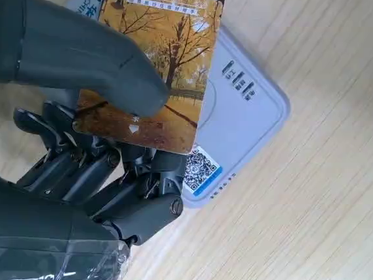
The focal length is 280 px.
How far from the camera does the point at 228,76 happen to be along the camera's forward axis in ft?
0.487

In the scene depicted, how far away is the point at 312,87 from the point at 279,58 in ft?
0.103

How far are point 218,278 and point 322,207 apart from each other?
0.094 meters

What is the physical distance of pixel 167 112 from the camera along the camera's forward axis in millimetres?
122

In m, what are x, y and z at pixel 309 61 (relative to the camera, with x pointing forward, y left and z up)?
(0.190, -0.079, 0.050)

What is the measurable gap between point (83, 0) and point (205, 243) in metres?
0.168

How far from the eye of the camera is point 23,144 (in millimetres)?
159

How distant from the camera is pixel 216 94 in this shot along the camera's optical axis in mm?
149

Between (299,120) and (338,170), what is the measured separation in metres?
0.053

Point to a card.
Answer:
[163,56]

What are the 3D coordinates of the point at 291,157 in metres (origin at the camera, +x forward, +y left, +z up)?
(0.203, -0.072, -0.012)

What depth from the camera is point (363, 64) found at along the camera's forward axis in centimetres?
19.9

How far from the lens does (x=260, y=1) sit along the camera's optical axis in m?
0.173

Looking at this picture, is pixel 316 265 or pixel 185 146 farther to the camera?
pixel 316 265

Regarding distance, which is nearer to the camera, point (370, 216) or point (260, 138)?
point (260, 138)

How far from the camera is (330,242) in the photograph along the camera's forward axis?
230 millimetres

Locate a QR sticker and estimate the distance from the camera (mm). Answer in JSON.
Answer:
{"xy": [200, 170], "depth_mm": 159}

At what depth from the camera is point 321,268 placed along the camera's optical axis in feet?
0.769
